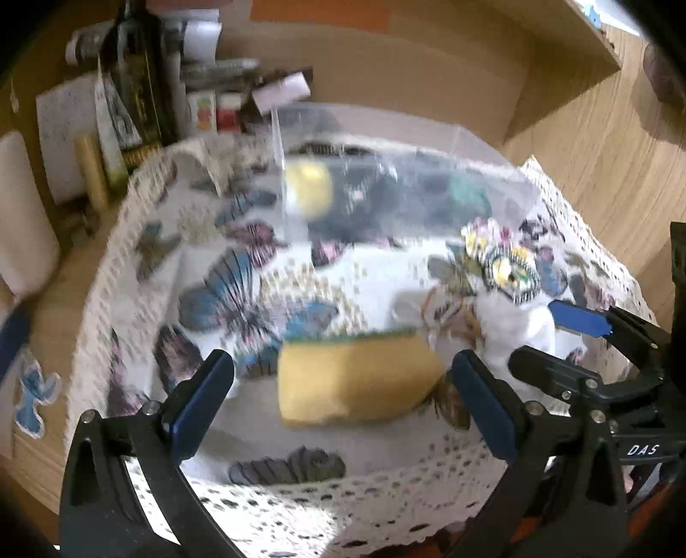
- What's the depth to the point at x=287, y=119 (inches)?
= 9.9
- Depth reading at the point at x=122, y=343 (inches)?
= 4.4
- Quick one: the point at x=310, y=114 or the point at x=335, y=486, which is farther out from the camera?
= point at x=310, y=114
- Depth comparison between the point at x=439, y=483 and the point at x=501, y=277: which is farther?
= point at x=501, y=277
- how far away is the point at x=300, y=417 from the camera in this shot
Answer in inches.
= 3.7
